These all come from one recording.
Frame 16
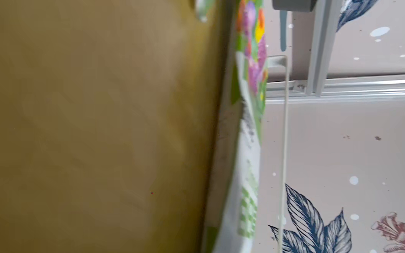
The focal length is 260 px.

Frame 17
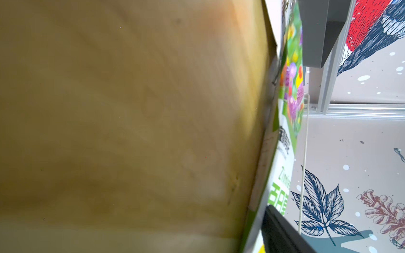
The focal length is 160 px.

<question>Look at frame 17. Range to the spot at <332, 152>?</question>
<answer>It's about 574 mm away.</answer>
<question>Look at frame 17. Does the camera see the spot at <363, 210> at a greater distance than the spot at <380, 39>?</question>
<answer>yep</answer>
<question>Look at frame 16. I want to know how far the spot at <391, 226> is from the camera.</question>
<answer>Around 569 mm.</answer>
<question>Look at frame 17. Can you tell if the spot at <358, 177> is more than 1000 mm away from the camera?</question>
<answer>nope</answer>
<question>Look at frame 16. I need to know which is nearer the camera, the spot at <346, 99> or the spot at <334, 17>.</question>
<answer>The spot at <334, 17> is nearer the lens.</answer>
